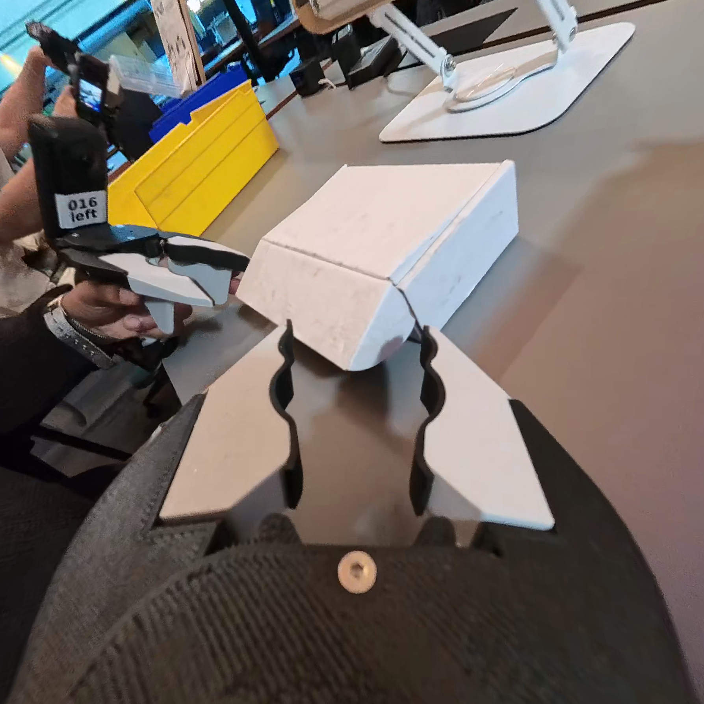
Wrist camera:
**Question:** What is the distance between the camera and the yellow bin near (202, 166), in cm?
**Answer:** It's 50.0 centimetres away.

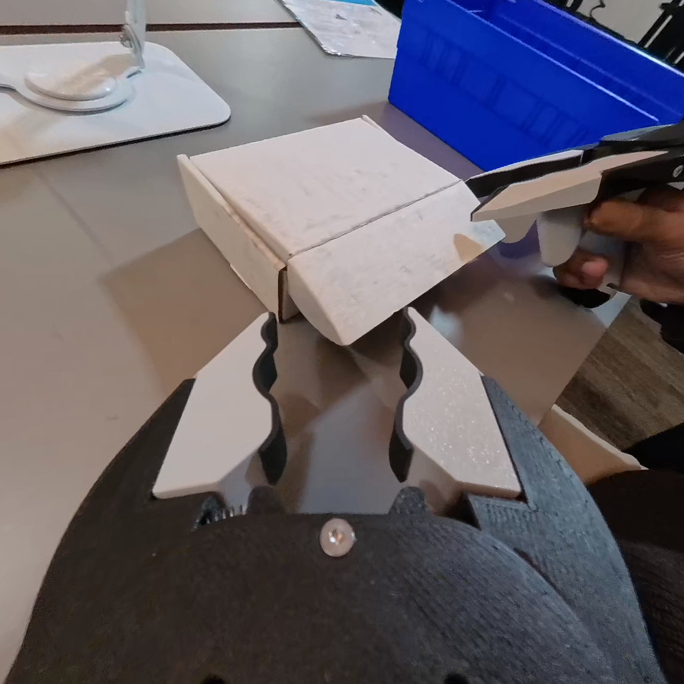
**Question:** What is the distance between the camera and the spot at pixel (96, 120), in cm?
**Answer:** It's 24.4 centimetres away.

